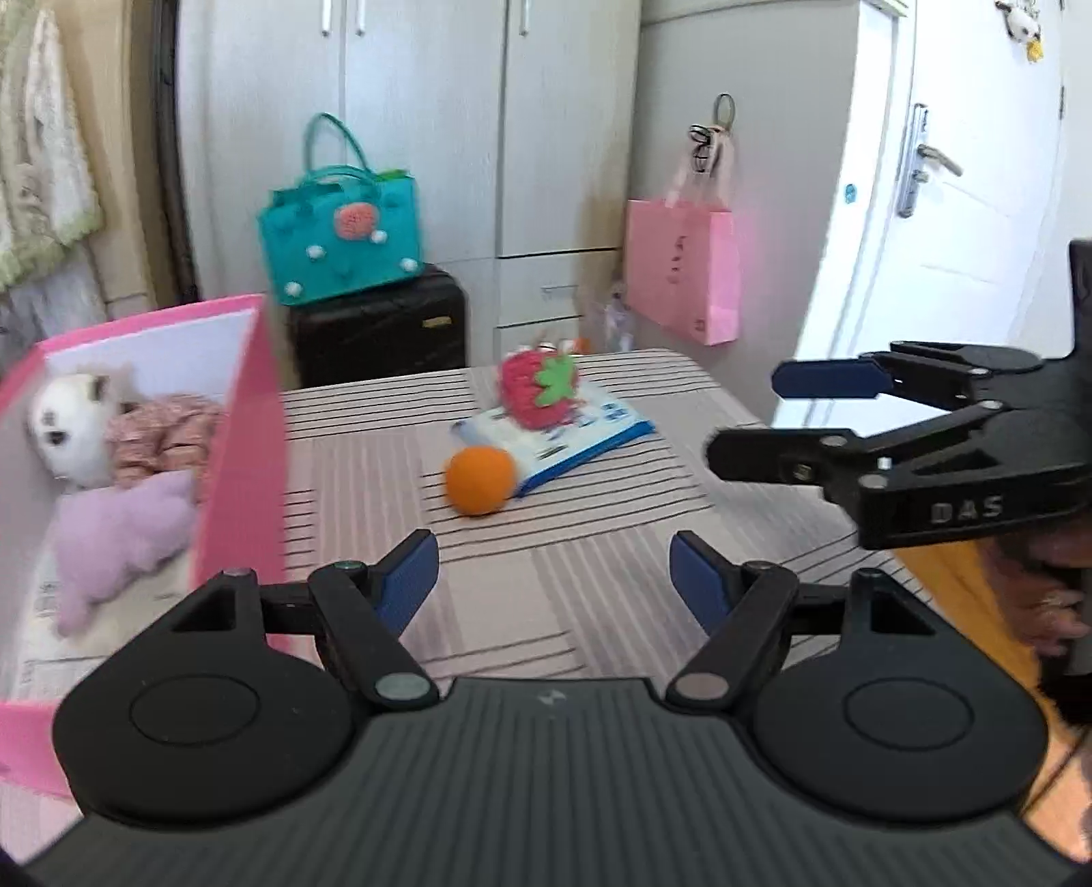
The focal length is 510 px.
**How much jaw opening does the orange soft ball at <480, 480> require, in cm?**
I'd put it at 4 cm.

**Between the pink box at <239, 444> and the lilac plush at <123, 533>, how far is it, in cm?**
Just about 9 cm.

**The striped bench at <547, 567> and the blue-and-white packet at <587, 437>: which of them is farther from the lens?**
Looks like the blue-and-white packet.

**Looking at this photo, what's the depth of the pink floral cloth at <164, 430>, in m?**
It's 0.27 m away.

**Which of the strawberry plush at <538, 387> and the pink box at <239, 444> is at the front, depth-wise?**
The pink box is closer to the camera.

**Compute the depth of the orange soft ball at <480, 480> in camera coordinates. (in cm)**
29 cm from the camera.

